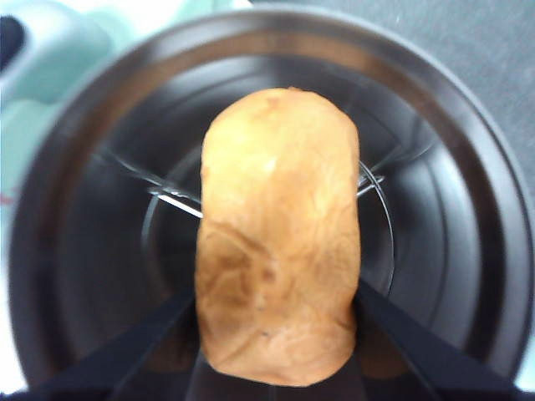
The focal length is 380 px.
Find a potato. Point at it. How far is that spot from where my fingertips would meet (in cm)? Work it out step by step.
Where the fingertips would meet: pixel (277, 289), depth ≈ 12.3 cm
Potato: pixel (277, 241), depth ≈ 9.4 cm
Forward = object depth - fingertip depth = 9.4 - 12.3 = -2.9 cm
Right of the fingertips ≈ 0.0 cm
Down from the fingertips ≈ -1.9 cm
Total distance = √(forward² + right² + down²) = √((-2.9)² + 0.0² + (-1.9)²) = 3.5 cm
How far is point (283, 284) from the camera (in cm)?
9.3
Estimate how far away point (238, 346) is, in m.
0.094
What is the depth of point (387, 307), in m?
0.096
